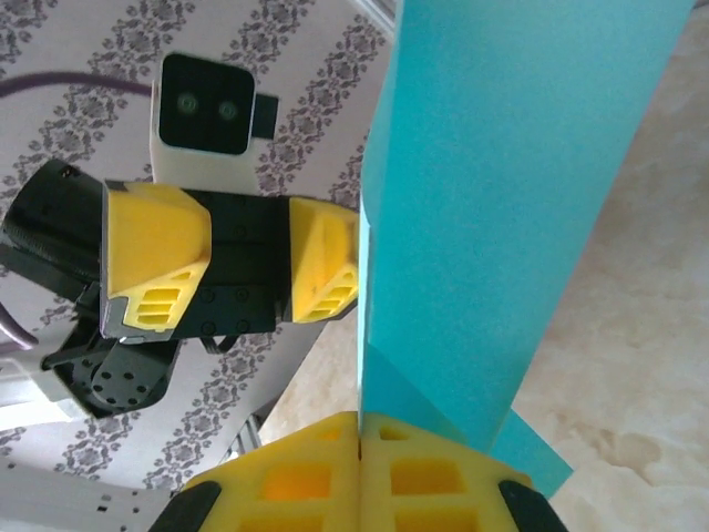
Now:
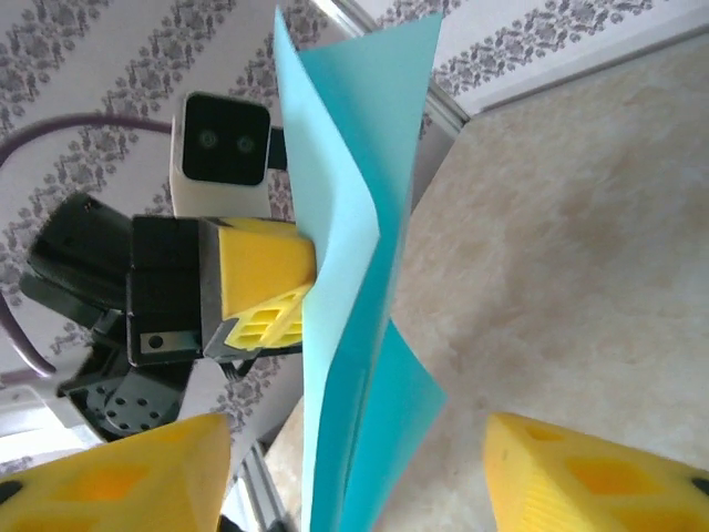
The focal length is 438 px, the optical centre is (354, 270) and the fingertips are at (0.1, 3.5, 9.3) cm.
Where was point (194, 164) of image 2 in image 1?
[172, 130]
